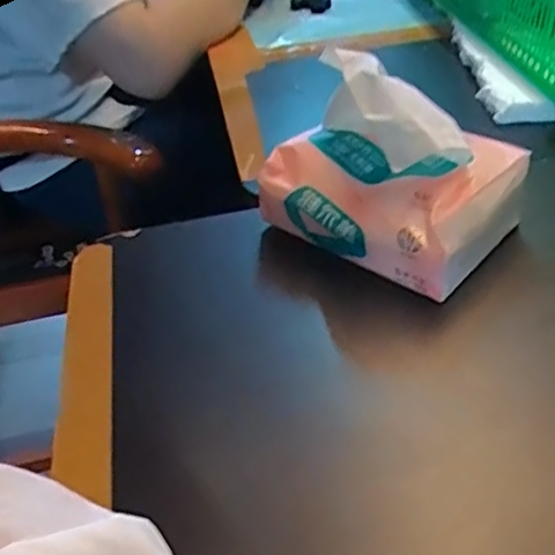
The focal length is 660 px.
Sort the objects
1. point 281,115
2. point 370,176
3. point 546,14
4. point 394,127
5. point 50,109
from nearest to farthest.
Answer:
1. point 394,127
2. point 370,176
3. point 546,14
4. point 281,115
5. point 50,109

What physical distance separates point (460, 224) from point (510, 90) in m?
0.225

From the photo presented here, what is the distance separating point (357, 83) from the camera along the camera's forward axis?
361 millimetres

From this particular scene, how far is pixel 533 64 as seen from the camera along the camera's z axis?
53.6cm

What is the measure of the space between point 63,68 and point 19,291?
0.283m

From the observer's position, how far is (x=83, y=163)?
0.831 meters

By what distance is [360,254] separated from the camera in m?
0.378

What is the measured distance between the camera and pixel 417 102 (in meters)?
0.341

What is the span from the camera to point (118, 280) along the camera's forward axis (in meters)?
0.444

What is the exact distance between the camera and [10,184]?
2.809 ft

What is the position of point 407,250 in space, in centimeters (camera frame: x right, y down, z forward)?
(6.9, -1.4, 34.9)

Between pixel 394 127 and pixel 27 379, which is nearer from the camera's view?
pixel 394 127

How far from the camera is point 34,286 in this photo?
82.8 centimetres

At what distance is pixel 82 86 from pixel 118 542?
0.692 meters

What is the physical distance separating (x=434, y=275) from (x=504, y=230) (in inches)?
2.72

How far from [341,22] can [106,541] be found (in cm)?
69.1

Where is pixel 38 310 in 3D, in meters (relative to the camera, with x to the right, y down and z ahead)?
(-0.307, 0.042, 0.846)

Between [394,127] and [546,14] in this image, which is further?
[546,14]

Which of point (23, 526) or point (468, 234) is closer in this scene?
point (23, 526)

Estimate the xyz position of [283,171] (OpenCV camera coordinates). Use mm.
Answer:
(4, -64, 400)

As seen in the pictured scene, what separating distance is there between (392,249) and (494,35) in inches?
13.26

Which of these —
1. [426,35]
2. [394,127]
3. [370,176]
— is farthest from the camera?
[426,35]

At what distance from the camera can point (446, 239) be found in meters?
0.347
